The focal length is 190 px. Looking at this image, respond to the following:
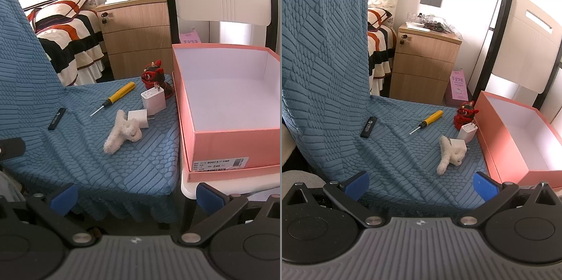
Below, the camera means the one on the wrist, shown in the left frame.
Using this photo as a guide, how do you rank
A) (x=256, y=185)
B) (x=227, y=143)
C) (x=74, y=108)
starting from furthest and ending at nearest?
(x=74, y=108)
(x=256, y=185)
(x=227, y=143)

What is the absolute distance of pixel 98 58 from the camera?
97.5 cm

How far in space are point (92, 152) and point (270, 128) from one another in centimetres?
33.9

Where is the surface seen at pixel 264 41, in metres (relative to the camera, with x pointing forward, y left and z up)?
(0.458, -0.423, 0.335)

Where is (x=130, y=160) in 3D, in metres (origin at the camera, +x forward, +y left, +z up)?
(0.367, 0.019, -0.041)

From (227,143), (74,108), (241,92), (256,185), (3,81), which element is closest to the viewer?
(227,143)

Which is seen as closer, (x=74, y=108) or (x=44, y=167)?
(x=44, y=167)

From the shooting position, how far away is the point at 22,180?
1.279 ft

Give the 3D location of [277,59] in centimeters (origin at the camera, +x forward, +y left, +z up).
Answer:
(36.9, -38.0, 22.3)

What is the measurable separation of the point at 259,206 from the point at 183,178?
0.25m

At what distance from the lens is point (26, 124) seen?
430mm

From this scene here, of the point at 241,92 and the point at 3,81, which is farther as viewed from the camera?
the point at 241,92

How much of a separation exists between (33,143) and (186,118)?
1.263ft

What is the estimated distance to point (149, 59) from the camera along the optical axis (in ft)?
3.55

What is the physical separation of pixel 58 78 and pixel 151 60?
68.1cm

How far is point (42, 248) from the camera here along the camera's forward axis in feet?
0.15

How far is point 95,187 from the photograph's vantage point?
0.34 m

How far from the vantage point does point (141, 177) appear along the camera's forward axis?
33.6 cm

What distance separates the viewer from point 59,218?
6.5cm

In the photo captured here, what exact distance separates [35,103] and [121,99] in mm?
255

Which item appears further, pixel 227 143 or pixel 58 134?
pixel 58 134

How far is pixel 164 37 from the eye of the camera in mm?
959

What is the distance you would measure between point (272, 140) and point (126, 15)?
0.98m
